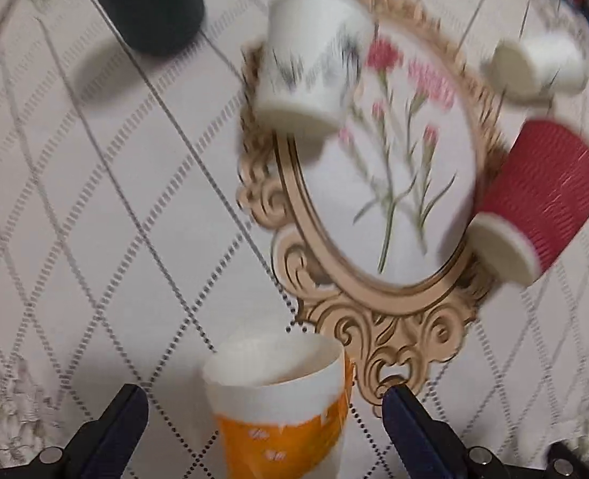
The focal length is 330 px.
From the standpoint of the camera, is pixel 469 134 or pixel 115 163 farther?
pixel 469 134

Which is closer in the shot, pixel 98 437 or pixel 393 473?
pixel 98 437

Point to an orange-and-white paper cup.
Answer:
(280, 422)

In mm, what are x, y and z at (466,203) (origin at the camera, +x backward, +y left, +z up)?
(-218, -126, 30)

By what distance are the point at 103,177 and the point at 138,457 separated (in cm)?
20.4

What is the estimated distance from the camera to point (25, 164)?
192 mm

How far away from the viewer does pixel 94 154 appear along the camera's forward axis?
19.8cm

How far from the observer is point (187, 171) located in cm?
20.2

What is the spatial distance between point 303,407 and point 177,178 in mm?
156

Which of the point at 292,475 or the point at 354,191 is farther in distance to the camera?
the point at 354,191

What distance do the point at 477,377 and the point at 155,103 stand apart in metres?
0.310

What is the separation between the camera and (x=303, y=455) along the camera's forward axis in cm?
12.3

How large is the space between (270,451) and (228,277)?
108mm

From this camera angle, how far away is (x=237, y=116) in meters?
0.208

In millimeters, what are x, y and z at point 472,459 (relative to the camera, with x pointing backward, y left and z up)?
(-60, -48, -52)

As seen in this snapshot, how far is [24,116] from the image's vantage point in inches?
7.70

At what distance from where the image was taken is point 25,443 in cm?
16.6

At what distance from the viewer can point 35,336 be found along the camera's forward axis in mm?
180
